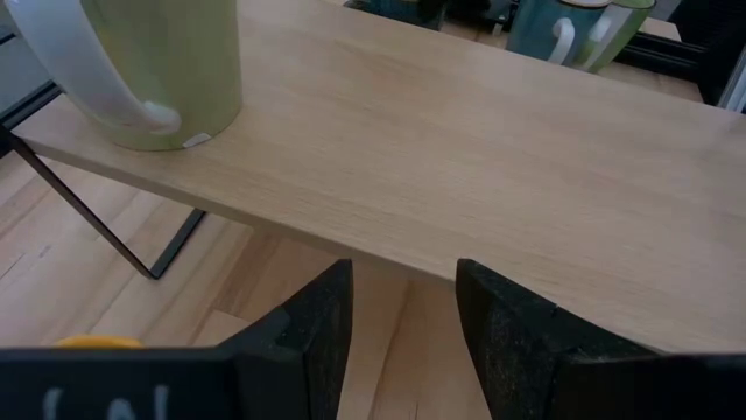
- Would you say the handle at <53, 22> is left or right of the gripper?
- left
- From what the wrist cam shows, up or down to be dead-on the handle at <53, 22>?
- up
- Estimate how much forward motion is left before the fingertips draw even with the handle at <53, 22>.
- 0.9cm
